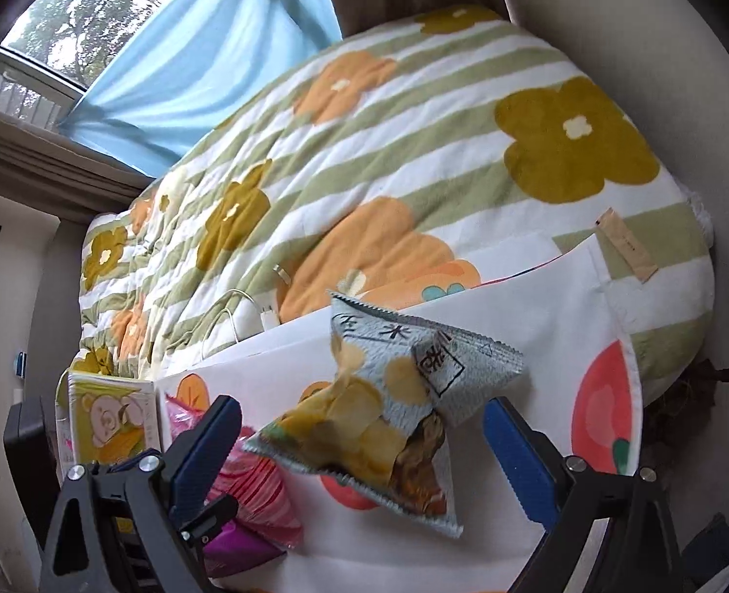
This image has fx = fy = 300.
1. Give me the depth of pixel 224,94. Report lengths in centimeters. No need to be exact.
~92 cm
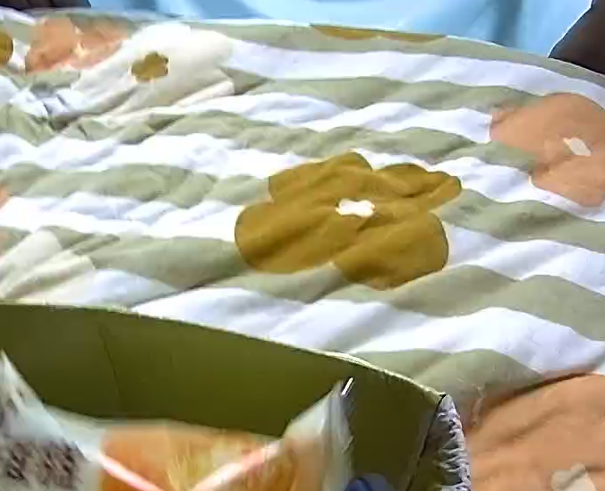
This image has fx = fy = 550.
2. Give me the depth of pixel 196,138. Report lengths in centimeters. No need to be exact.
~76 cm
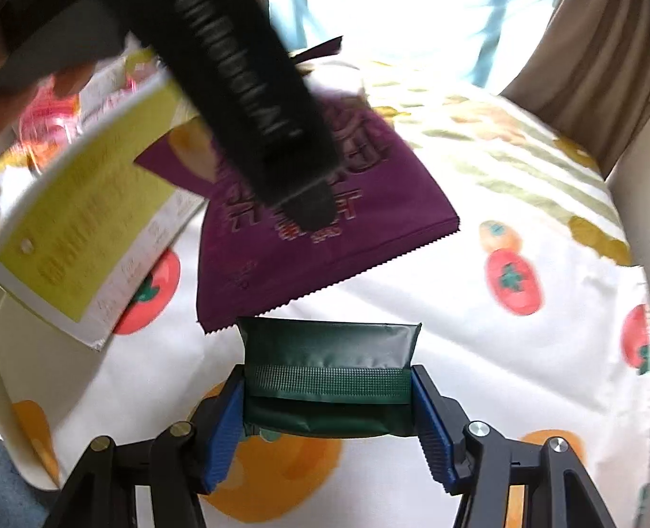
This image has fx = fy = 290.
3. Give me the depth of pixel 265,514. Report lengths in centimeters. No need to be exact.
~11 cm
